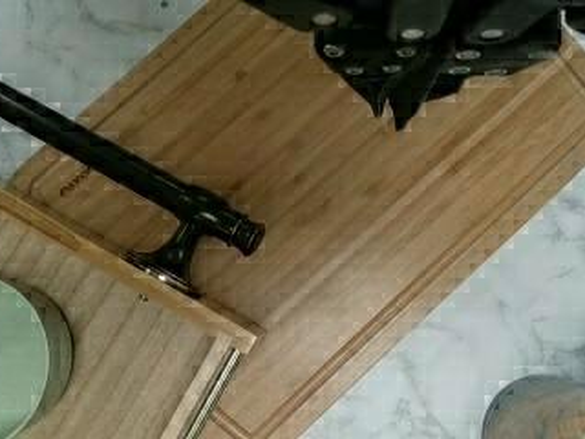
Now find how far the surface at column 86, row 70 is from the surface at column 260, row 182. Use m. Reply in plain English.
Measured point to point, the surface at column 260, row 182 and the surface at column 86, row 70 are 0.171 m apart.
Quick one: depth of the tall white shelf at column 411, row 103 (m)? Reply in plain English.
I don't see a tall white shelf.
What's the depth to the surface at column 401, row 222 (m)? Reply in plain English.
The estimated depth of the surface at column 401, row 222 from the camera is 0.433 m.
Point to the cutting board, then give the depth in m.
column 397, row 211, 0.434 m
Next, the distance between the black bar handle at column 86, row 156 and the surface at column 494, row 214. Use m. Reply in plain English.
The direct distance between the black bar handle at column 86, row 156 and the surface at column 494, row 214 works out to 0.299 m.
